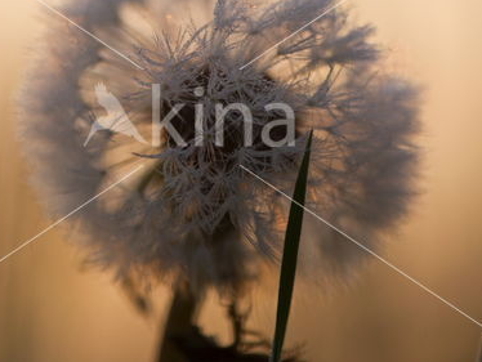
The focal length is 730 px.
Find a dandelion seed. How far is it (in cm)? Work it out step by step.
Location: (214, 111)
Endpoints: (32, 68), (415, 157)
Size in pixels = sqrt((415 - 32)^2 + (157 - 68)^2) = 393 px
Actual size ≈ 4.2 cm
Depth = focal length * actual size / size in pixels = 730 * 4.2 / 393 = 7.8 cm
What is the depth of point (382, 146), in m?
0.077
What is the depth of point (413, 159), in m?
0.078
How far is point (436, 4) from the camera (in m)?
0.093
